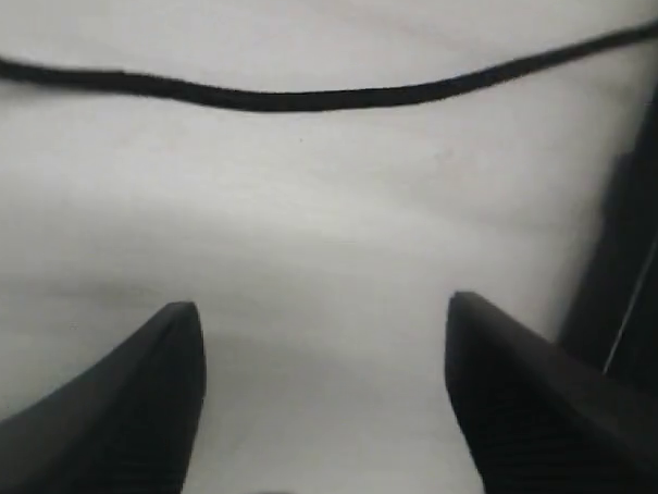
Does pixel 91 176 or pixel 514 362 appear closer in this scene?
pixel 514 362

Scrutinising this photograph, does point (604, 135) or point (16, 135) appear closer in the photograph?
point (16, 135)

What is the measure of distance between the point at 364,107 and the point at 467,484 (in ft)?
0.49

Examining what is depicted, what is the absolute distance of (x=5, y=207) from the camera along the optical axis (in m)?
0.16

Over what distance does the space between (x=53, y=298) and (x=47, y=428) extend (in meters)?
0.11

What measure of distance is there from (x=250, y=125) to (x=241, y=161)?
13mm

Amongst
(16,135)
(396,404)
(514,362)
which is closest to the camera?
(514,362)

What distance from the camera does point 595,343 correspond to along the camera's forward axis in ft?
0.75

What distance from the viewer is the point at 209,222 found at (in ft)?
0.59

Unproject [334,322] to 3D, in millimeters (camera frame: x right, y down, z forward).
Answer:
(2, 27, 195)

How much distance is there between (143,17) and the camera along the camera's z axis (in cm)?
17.0

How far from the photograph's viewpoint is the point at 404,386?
20.4 cm

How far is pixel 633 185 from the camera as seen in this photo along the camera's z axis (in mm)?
230

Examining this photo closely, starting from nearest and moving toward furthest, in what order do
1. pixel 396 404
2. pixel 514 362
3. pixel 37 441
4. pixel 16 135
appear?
1. pixel 37 441
2. pixel 514 362
3. pixel 16 135
4. pixel 396 404

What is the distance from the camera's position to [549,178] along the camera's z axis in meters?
0.22

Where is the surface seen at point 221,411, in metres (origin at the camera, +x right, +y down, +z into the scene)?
(-0.036, 0.055, 0.184)

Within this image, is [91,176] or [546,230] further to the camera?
[546,230]

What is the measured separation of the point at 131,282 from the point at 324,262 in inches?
2.57

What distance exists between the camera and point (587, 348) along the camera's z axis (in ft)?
0.75

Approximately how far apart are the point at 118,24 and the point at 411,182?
0.373 feet

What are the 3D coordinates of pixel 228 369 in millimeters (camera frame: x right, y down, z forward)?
(-34, 41, 184)

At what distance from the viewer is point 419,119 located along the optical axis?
20.0 cm

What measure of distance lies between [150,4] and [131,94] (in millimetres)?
30
